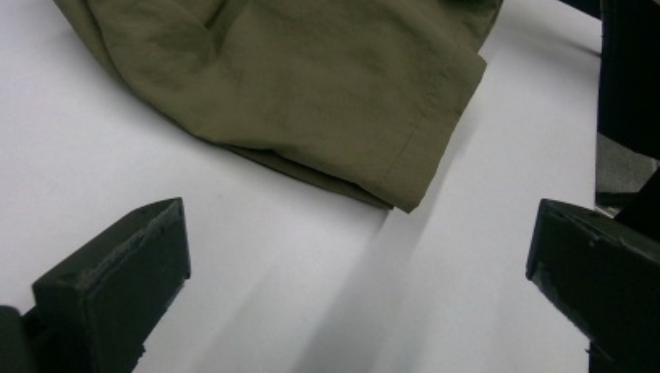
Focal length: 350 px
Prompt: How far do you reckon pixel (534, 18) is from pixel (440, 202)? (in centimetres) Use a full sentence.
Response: The 3D distance between pixel (534, 18) and pixel (440, 202) comes to 30.8 cm.

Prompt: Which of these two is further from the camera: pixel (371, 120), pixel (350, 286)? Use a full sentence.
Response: Seen from the camera, of pixel (371, 120) and pixel (350, 286) the further one is pixel (371, 120).

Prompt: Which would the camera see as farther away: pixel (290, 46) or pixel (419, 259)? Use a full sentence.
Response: Between pixel (419, 259) and pixel (290, 46), the one that lies farther from the camera is pixel (290, 46).

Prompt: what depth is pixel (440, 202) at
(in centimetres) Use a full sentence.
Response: Pixel (440, 202) has a depth from the camera of 18.4 cm.

